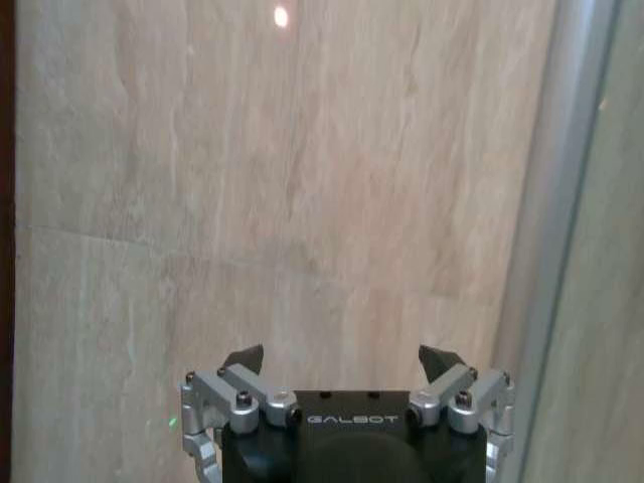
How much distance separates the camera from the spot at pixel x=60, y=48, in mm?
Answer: 274 millimeters
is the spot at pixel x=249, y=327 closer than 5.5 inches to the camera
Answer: no
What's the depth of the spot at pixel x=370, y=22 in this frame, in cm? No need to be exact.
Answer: 29 centimeters
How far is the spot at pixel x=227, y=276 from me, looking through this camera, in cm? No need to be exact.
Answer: 31 centimeters
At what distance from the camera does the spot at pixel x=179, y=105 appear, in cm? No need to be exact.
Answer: 29 centimeters
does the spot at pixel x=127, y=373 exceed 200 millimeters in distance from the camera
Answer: yes
